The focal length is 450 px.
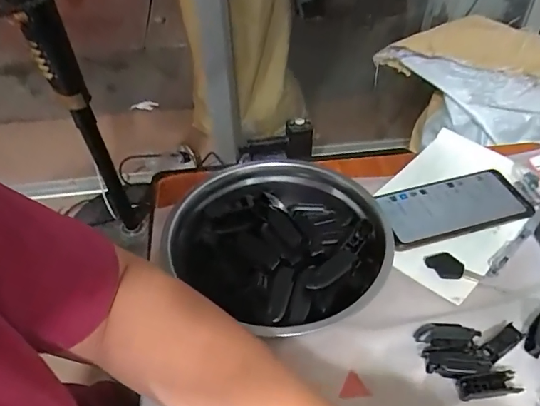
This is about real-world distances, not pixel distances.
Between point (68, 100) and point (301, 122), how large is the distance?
56.8 centimetres

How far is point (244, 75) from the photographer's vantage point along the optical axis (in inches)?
58.57

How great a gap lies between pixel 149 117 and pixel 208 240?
1367 millimetres

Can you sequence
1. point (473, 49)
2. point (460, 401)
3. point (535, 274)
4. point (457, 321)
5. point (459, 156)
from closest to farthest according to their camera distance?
point (460, 401) < point (457, 321) < point (535, 274) < point (459, 156) < point (473, 49)

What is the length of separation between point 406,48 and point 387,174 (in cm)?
67.8

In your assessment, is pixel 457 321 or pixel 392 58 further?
pixel 392 58

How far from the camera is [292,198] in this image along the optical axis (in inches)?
18.64

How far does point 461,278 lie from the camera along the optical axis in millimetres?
427

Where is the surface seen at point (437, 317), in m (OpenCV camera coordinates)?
(0.153, 0.105, 0.398)

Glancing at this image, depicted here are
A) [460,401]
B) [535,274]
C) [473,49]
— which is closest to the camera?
[460,401]

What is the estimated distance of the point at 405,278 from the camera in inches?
17.13

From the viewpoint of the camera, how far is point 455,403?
34.6 cm

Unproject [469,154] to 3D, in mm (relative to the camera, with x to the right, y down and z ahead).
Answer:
(240, -57, 541)

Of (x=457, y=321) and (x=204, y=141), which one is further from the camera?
(x=204, y=141)

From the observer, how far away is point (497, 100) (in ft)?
3.355

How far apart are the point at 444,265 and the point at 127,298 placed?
30.6 cm

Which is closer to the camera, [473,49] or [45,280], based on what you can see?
[45,280]

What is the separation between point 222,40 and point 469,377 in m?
1.108

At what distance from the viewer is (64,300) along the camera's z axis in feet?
0.888

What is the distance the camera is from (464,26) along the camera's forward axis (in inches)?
42.83

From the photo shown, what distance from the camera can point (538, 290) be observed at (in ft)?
1.368

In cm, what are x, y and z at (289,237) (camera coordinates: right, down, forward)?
(1.8, 3.2, 40.7)

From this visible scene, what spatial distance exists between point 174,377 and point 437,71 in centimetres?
103.0
